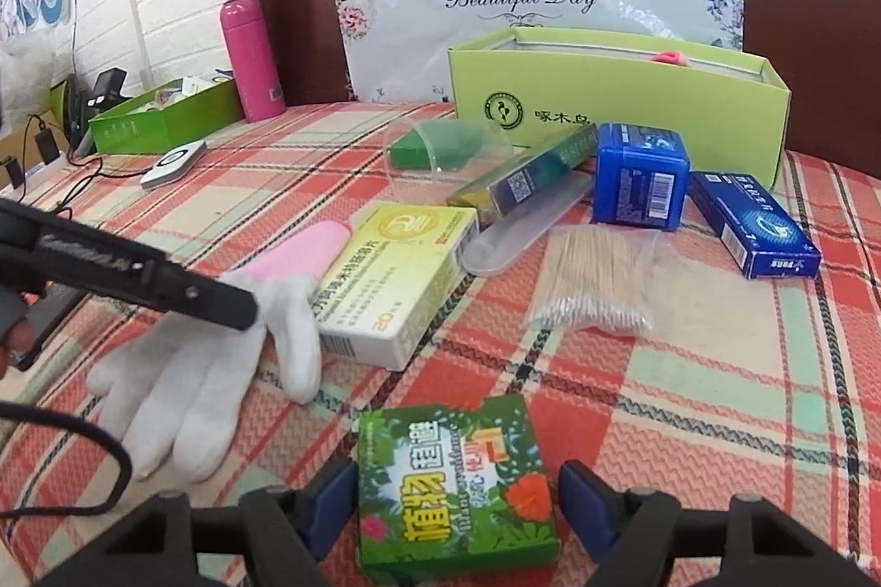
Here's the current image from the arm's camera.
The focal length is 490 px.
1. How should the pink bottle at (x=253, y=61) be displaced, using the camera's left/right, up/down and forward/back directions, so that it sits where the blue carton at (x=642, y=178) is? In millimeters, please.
right 392, then down 299, then back 281
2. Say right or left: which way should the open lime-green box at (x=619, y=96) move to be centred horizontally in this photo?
left
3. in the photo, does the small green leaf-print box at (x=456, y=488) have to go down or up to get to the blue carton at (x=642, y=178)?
up
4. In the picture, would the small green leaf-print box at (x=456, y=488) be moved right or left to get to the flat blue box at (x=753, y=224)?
right
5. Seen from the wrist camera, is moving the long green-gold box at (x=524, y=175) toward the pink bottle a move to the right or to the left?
left
